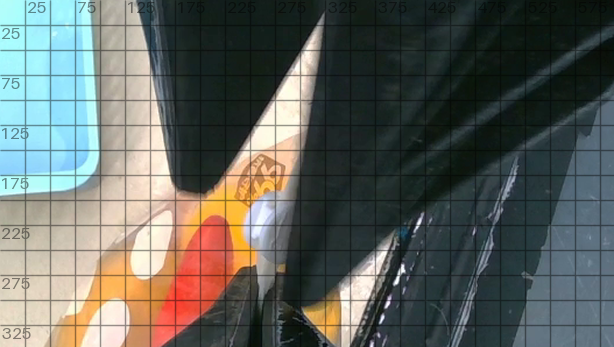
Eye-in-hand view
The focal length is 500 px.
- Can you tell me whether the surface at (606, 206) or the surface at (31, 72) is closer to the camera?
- The surface at (31, 72)
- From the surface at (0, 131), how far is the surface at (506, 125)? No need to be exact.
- 34 centimeters
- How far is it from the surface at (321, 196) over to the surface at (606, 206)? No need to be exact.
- 45 centimeters
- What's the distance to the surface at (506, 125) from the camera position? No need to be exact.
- 10 centimeters
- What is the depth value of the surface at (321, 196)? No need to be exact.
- 8 centimeters
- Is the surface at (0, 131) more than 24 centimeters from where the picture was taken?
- Yes
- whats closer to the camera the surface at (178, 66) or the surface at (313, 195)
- The surface at (313, 195)
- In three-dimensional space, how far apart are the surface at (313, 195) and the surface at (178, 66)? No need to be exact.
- 5 centimeters
